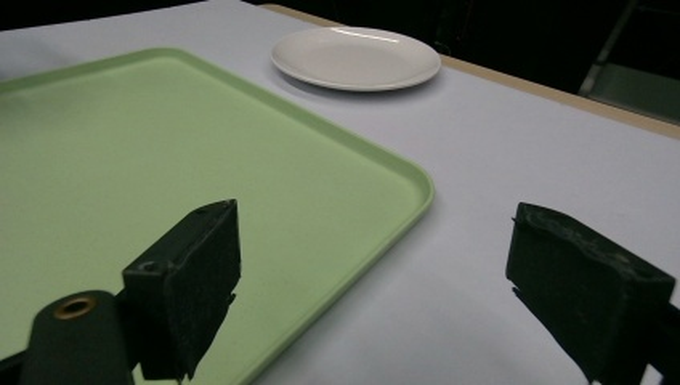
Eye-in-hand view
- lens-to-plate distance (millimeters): 441
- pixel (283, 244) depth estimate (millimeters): 209
